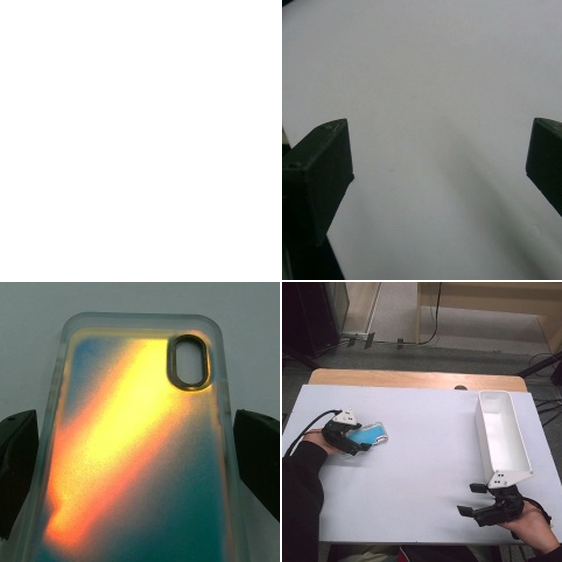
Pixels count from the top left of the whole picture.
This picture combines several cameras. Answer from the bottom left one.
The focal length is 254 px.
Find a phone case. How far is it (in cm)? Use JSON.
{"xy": [135, 451], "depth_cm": 8.7}
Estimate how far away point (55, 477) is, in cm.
8.5
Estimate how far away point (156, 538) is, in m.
0.08
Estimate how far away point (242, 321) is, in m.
0.13
